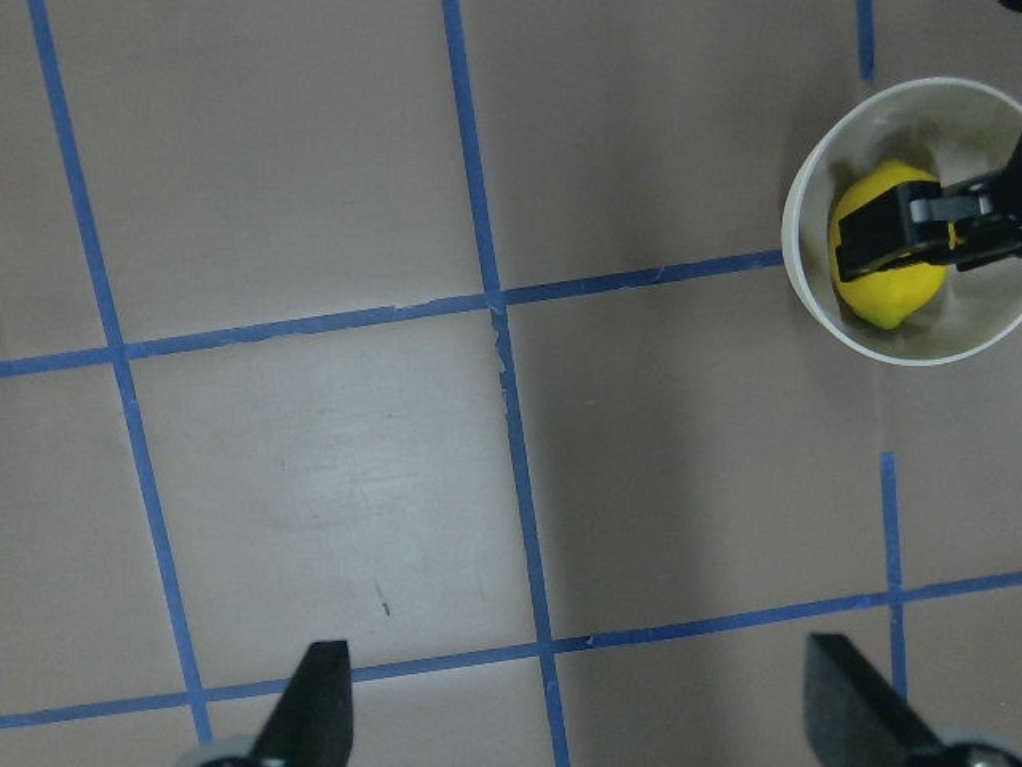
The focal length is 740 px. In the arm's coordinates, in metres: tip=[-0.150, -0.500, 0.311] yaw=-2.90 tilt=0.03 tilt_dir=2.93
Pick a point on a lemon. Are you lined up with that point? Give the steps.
Lemon: pixel (882, 296)
Spot straight below the gripper: (524, 413)
Offset right in the image: about 0.201 m
Offset up in the image: about 0.070 m
Image right, in the arm's axes = (cos(yaw), sin(yaw)) = (cos(-2.90), sin(-2.90)) = (-0.971, -0.239)
Image up, in the arm's axes = (-sin(yaw), cos(yaw)) = (0.239, -0.971)
Move = offset right * image right + offset up * image up = 0.201 * (-0.971, -0.239) + 0.070 * (0.239, -0.971) = (-0.178, -0.116) m
Goal = tip + move = (-0.150, -0.500) + (-0.178, -0.116) = (-0.328, -0.616) m
Distance to move = sqrt((-0.178)^2 + (-0.116)^2) = 0.212 m
Lined up (within 0.02 m)? 0.212 >= 0.02, so no
